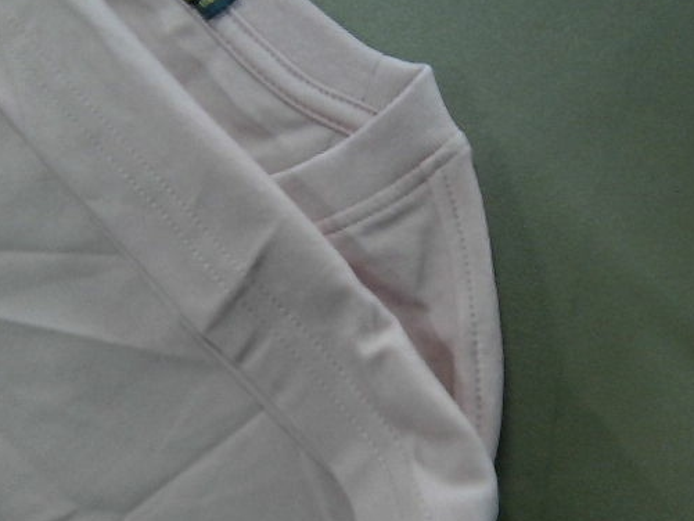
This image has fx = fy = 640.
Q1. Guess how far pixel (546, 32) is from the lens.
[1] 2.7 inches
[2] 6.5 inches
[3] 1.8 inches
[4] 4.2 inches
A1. [2]

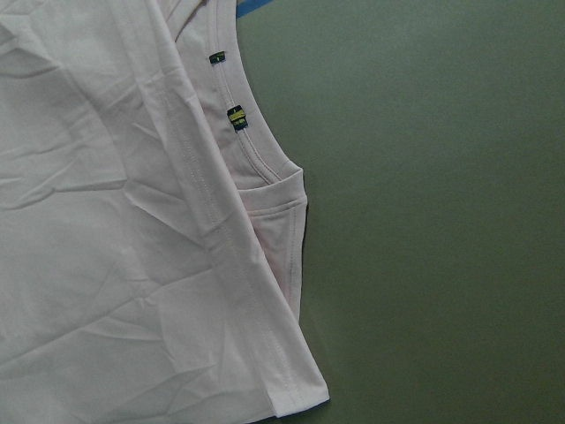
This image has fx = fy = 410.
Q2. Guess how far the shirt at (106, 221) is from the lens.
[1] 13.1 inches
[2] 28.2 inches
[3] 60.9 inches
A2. [1]

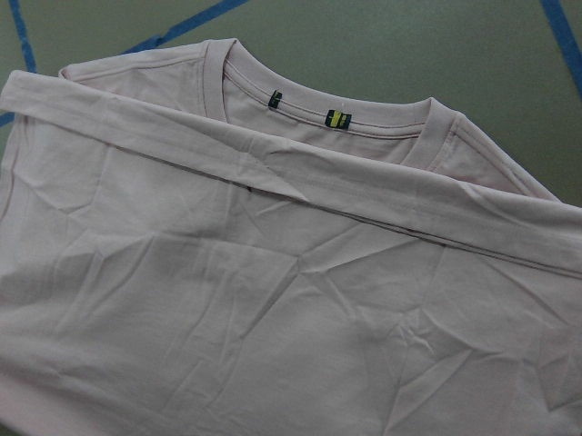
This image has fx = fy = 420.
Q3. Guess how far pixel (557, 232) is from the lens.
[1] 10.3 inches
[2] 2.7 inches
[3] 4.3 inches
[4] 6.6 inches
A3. [1]

